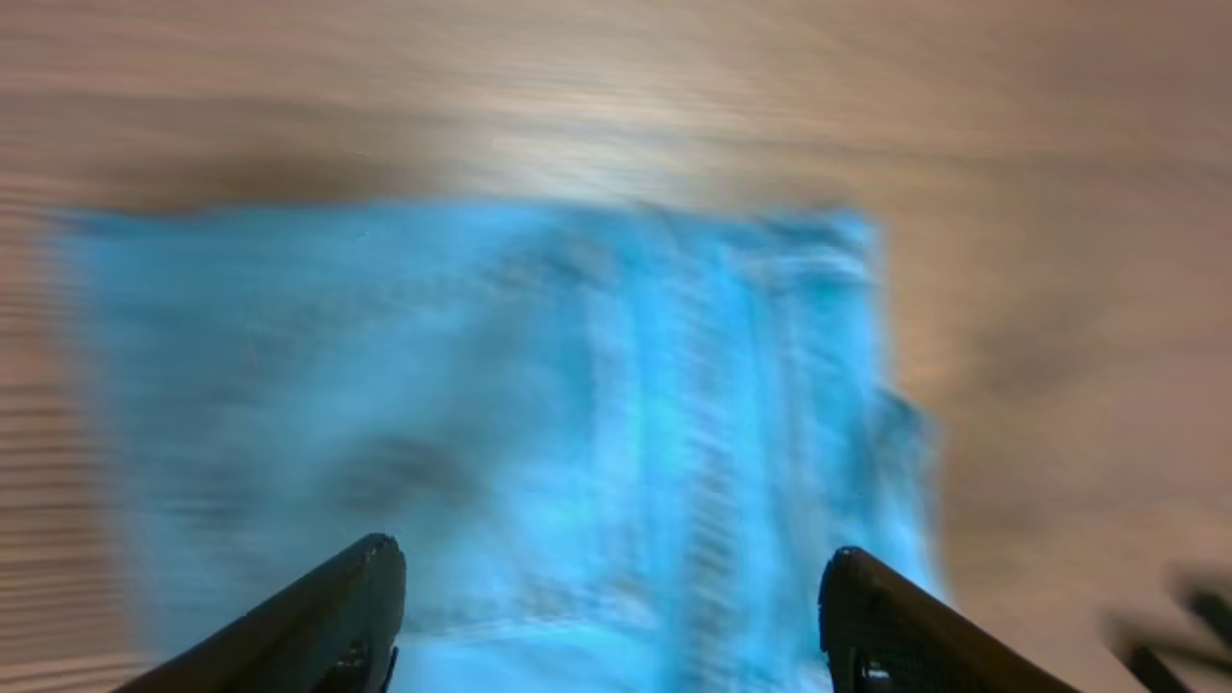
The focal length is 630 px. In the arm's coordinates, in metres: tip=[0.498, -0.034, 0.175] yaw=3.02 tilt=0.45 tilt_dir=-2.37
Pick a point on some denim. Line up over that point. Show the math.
Denim: pixel (559, 387)
Where the gripper would land: (493, 381)
Error right in the image ≈ 0.029 m
Error up in the image ≈ -0.004 m
Image right, in the arm's axes = (cos(yaw), sin(yaw)) = (cos(3.02), sin(3.02)) = (-0.993, 0.121)
Image up, in the arm's axes = (-sin(yaw), cos(yaw)) = (-0.121, -0.993)
Move = error right * image right + error up * image up = 0.029 * (-0.993, 0.121) + (-0.004) * (-0.121, -0.993) = (-0.028, 0.007) m
New position = tip + move = (0.498, -0.034) + (-0.028, 0.007) = (0.470, -0.027) m
Length of the move = sqrt((-0.028)^2 + 0.007^2) = 0.029 m
Lined up already (within 0.02 m)? 0.029 >= 0.02, so no
